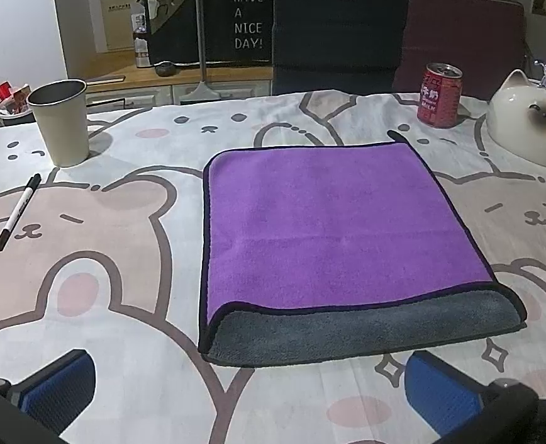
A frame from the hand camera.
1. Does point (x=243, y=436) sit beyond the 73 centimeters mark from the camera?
No.
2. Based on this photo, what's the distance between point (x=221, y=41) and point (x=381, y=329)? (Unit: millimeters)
approx 2016 millimeters
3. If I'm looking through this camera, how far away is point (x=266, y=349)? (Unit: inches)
About 14.6 inches.
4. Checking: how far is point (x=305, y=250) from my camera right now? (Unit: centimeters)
That's 47.0 centimeters.
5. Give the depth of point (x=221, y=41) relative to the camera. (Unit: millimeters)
About 2127 millimeters from the camera.
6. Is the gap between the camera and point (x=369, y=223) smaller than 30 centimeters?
No.
